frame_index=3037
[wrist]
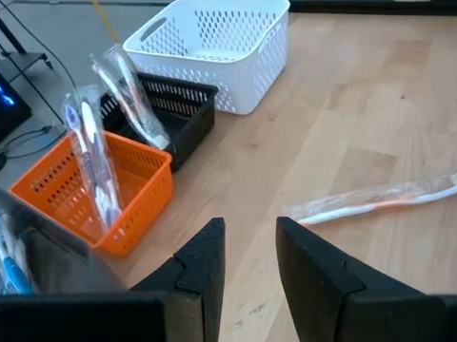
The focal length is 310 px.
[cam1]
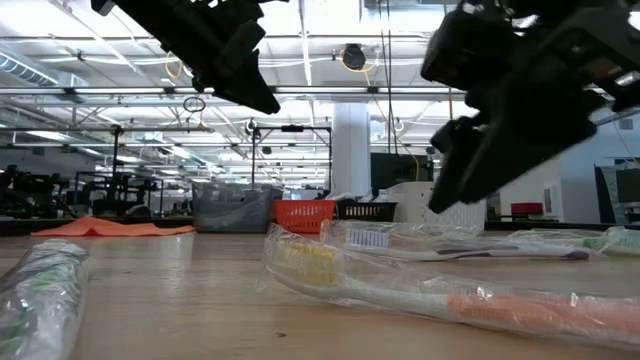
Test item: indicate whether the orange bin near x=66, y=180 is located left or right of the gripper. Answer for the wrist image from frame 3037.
left
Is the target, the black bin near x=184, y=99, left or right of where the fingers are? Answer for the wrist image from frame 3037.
left
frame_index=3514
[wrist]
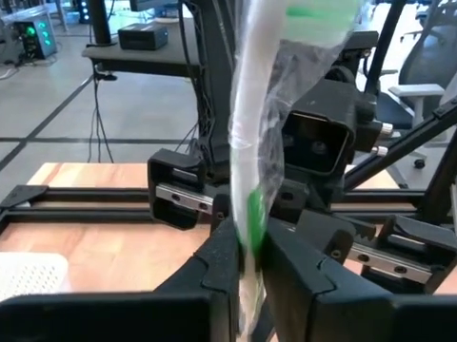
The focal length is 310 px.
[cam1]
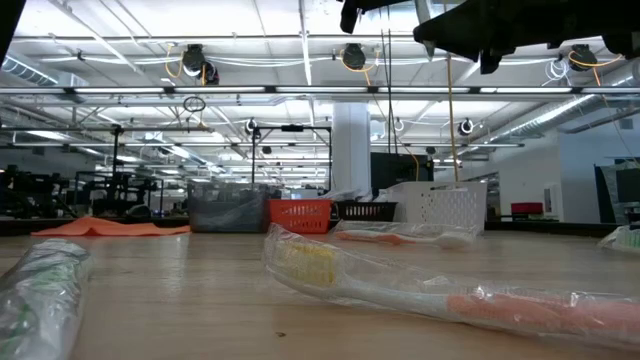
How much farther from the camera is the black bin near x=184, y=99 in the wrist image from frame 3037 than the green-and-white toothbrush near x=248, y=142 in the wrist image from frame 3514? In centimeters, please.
31.3 centimeters
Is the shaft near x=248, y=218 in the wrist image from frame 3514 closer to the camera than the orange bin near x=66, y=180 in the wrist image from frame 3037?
yes
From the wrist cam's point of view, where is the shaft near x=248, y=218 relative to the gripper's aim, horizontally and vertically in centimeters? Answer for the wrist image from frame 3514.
left by 0.2 centimeters / up by 1.2 centimeters
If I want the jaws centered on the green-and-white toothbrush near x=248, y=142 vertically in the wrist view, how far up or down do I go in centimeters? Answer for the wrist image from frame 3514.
up by 3.5 centimeters
